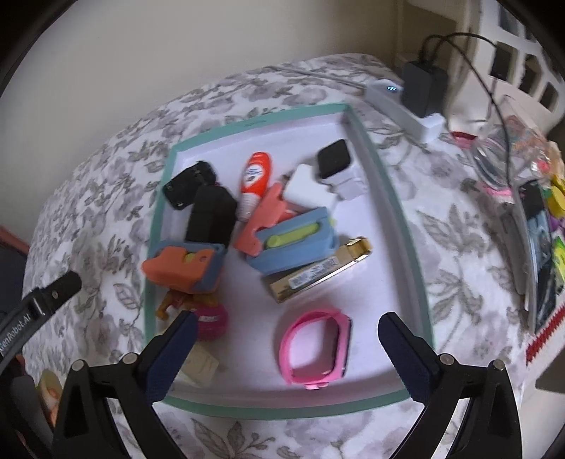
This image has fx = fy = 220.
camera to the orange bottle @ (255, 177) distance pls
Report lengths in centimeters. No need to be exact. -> Somewhere near 20 cm.
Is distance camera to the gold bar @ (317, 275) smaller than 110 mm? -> No
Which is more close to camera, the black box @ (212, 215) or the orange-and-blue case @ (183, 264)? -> The closer one is the orange-and-blue case.
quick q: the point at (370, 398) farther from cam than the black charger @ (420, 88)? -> No
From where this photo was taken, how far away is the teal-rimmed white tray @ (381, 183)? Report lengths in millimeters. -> Maybe 182 mm.
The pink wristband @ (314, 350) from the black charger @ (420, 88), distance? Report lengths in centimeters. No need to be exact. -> 28 cm
